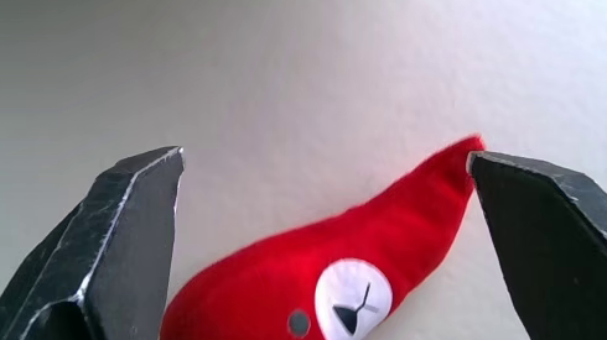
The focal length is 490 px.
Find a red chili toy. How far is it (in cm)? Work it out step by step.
Pixel: (321, 287)
Edges: (310, 225), (365, 336)
Span in pixels = √((365 − 310)² + (336 − 225)²) = 124 px
True span ≈ 3.7 cm
Distance from the camera = focal length × true span ÷ span in pixels = 490 × 3.7 ÷ 124 = 14.6 cm
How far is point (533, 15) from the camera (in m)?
0.200
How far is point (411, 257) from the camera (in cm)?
15.5
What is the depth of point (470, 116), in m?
0.184
